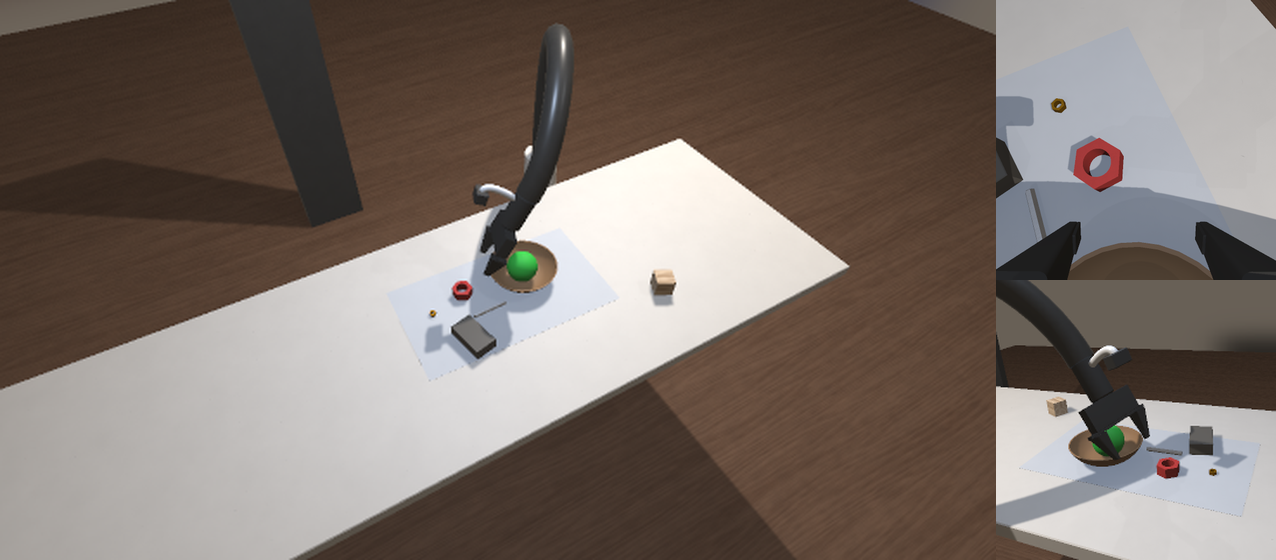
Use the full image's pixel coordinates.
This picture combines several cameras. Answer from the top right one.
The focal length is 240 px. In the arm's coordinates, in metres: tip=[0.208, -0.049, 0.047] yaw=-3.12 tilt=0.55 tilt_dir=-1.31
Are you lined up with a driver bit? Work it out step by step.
Driver bit: at (1035, 215)
Going straight down, the gripper lands at: (1143, 228)
Gap right in the picture ≈ -0.093 m
Gap up in the picture ≈ 0.010 m
Picture right, in the arm's axes = (cos(yaw), sin(yaw)) = (cos(-3.12), sin(-3.12)) = (-1.000, -0.022)
Picture up, in the arm's axes = (-sin(yaw), cos(yaw)) = (0.022, -1.000)
Move = gap right * picture right + gap up * picture up = -0.093 * (-1.000, -0.022) + 0.010 * (0.022, -1.000) = (0.093, -0.008) m
Target = tip + move = (0.208, -0.049) + (0.093, -0.008) = (0.301, -0.057) m
Distance to move = sqrt(0.093^2 + (-0.008)^2) = 0.093 m
Lined up (within 0.02 m)? 0.093 >= 0.02, so no
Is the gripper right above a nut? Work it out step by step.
Nut: at (1087, 159)
Going straight down, the gripper lands at: (1143, 228)
Gap right in the picture ≈ -0.049 m
Gap up in the picture ≈ 0.057 m
Picture right, in the arm's axes = (cos(yaw), sin(yaw)) = (cos(-3.12), sin(-3.12)) = (-1.000, -0.022)
Picture up, in the arm's axes = (-sin(yaw), cos(yaw)) = (0.022, -1.000)
Move = gap right * picture right + gap up * picture up = -0.049 * (-1.000, -0.022) + 0.057 * (0.022, -1.000) = (0.050, -0.056) m
Target = tip + move = (0.208, -0.049) + (0.050, -0.056) = (0.258, -0.105) m
Distance to move = sqrt(0.050^2 + (-0.056)^2) = 0.075 m
Lined up (within 0.02 m)? 0.075 >= 0.02, so no
